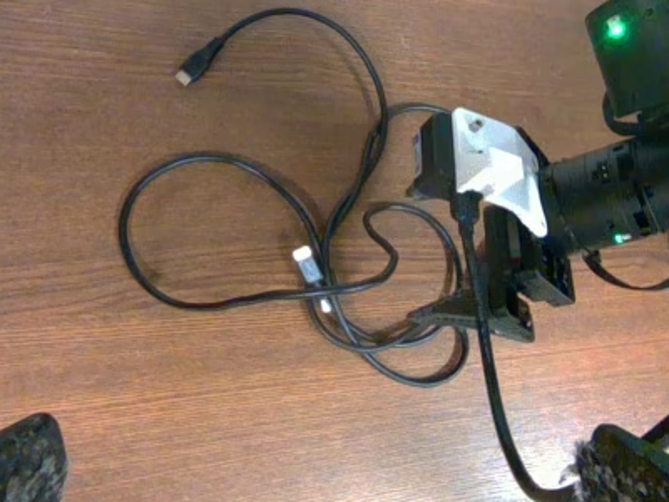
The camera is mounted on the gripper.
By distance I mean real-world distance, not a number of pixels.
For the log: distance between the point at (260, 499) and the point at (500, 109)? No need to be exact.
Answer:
About 403 millimetres
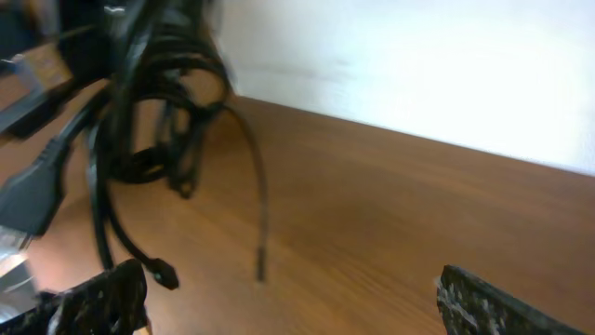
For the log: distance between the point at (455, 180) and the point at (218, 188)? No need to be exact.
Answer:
About 532 millimetres
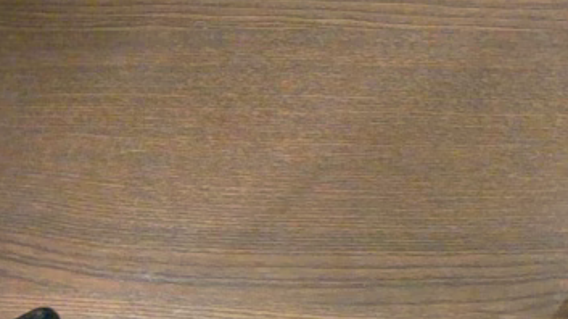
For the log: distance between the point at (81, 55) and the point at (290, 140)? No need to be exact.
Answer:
About 157 millimetres
